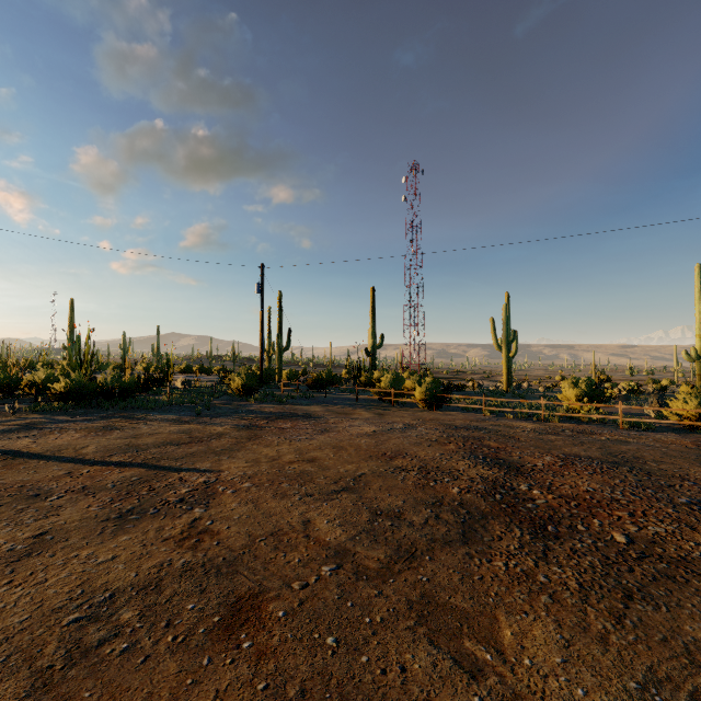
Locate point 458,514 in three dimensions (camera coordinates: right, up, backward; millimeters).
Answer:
(1450, -2201, -4711)

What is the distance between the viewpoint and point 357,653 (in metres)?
2.47

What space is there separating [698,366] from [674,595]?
32.0m

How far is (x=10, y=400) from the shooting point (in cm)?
1739

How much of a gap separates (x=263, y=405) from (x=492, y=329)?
928 inches

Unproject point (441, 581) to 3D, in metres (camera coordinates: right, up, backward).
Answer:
(0.86, -2.16, -3.29)

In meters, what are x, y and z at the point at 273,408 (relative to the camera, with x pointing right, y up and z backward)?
(-3.68, -2.74, -16.70)

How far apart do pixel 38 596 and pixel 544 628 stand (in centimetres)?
420

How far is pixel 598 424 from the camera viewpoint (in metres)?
14.0

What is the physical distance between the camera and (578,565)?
3521 millimetres

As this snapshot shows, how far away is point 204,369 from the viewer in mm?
59375

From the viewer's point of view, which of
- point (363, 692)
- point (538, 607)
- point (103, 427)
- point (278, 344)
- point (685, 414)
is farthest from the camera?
point (278, 344)

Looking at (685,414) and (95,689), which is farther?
(685,414)

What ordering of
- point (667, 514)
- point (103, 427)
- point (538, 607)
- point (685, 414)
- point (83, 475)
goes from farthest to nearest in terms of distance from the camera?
point (685, 414) → point (103, 427) → point (83, 475) → point (667, 514) → point (538, 607)

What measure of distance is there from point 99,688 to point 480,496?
4.75 metres

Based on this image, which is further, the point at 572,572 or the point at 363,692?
the point at 572,572

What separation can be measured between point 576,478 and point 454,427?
5616 mm

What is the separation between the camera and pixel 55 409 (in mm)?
13984

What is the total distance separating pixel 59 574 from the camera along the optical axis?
3357mm

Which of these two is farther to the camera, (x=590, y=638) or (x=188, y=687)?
(x=590, y=638)

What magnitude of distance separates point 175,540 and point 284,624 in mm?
1980

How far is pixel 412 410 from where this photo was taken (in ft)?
58.3

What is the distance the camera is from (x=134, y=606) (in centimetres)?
292
